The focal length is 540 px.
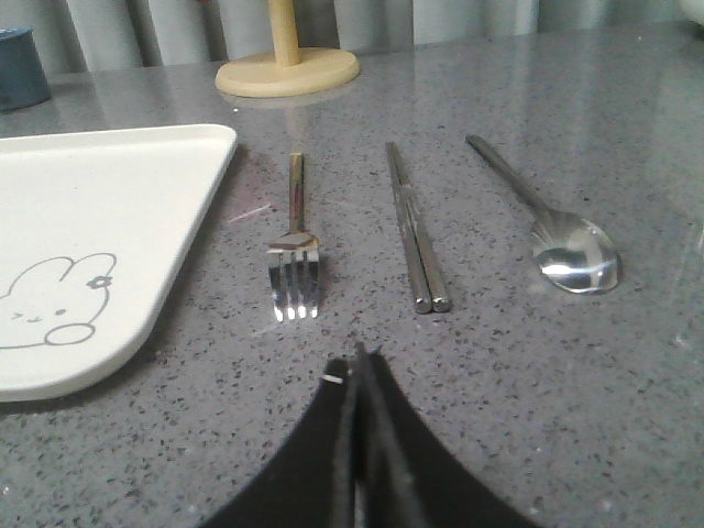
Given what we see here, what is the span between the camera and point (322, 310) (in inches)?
9.14

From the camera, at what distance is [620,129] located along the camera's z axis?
0.373 metres

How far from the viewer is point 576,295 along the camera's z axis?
0.227 metres

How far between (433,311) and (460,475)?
0.155 meters

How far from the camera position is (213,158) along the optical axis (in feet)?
1.257

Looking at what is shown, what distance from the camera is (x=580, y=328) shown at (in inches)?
8.26

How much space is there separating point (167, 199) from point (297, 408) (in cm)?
19.3

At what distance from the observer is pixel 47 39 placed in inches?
26.15

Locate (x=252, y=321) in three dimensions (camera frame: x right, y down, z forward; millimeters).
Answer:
(-41, 30, 229)

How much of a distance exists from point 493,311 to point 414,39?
50.9cm

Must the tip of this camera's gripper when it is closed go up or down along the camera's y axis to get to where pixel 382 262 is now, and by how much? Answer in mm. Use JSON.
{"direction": "up", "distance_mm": 27}

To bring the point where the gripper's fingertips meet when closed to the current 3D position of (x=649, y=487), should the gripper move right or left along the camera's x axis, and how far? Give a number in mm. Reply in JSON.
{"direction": "right", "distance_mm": 81}

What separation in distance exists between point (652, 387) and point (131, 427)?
0.579 ft

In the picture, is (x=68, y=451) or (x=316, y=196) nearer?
(x=68, y=451)

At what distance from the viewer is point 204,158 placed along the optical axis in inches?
15.17

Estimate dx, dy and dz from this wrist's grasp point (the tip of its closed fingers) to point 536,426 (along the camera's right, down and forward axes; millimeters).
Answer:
(57, 24, 57)

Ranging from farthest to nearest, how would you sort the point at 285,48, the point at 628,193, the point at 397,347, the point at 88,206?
the point at 285,48 > the point at 88,206 > the point at 628,193 > the point at 397,347

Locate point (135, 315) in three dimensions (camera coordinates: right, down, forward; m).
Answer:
(-0.093, 0.028, 0.237)

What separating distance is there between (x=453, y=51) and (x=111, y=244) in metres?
0.452

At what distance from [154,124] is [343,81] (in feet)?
0.597

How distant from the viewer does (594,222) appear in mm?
274

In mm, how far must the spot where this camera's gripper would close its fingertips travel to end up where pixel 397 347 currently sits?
94

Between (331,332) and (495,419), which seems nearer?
(495,419)

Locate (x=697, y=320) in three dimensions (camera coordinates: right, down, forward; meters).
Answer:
(0.133, 0.026, 0.208)

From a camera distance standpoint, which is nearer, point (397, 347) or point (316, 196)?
point (397, 347)

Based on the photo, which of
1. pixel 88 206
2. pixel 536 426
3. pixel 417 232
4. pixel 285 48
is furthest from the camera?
pixel 285 48

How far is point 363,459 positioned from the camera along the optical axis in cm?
9.3
